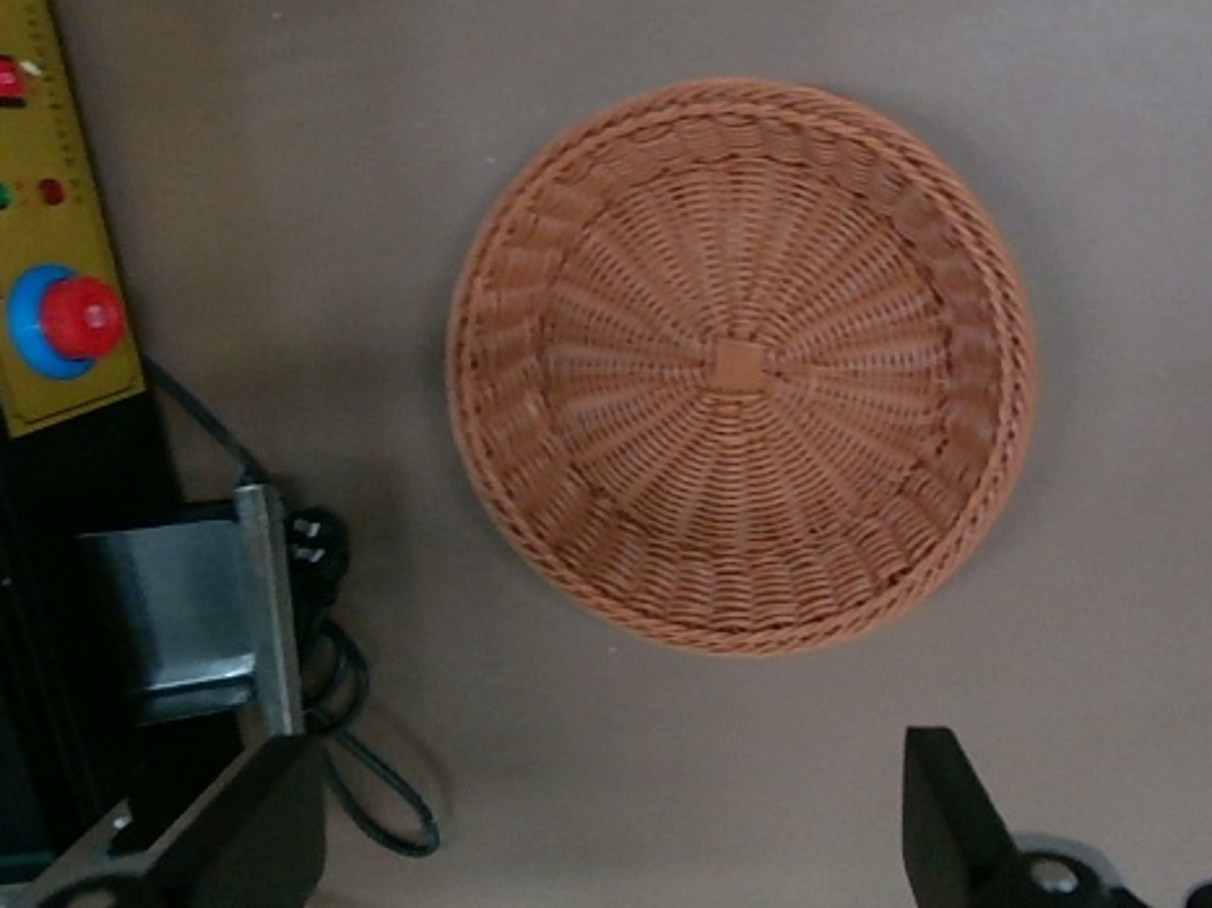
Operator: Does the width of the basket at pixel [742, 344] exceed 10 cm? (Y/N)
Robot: Y
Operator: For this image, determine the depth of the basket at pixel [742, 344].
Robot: 53.5 cm
